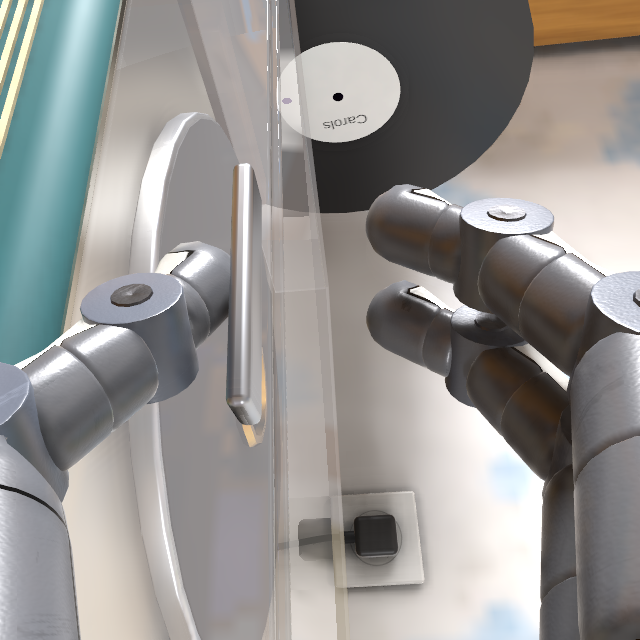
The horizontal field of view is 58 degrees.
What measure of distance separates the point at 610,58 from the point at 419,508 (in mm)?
700

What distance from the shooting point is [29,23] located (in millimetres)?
180

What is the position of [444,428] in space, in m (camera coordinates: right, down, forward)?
(0.131, 0.114, 0.606)

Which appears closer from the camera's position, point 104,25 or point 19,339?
point 19,339

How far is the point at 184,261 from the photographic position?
11.6 centimetres

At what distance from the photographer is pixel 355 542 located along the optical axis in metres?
0.53

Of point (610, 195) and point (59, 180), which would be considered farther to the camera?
point (610, 195)

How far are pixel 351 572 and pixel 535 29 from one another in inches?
29.32

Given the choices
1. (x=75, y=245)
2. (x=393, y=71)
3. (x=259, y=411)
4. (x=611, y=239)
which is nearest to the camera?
(x=259, y=411)

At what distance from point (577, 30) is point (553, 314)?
2.924 feet

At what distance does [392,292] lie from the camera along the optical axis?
0.418 feet

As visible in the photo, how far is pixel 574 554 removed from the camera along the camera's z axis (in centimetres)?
7.3

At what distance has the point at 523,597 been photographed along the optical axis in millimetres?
529

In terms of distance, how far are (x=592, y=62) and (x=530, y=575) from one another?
70.6 cm

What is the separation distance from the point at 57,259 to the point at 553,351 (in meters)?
0.12

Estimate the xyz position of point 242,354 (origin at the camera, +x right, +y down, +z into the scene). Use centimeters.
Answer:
(-1.5, 0.7, 11.2)

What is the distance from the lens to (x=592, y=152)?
0.76m

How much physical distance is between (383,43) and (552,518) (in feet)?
1.35

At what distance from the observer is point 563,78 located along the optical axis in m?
0.82

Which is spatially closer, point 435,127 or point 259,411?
point 259,411

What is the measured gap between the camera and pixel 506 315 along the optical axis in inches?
3.69

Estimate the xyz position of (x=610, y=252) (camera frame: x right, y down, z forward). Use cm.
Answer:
(34.6, -8.0, 68.6)

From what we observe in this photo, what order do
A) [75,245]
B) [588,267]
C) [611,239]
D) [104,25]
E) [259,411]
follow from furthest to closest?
[611,239] → [104,25] → [75,245] → [259,411] → [588,267]
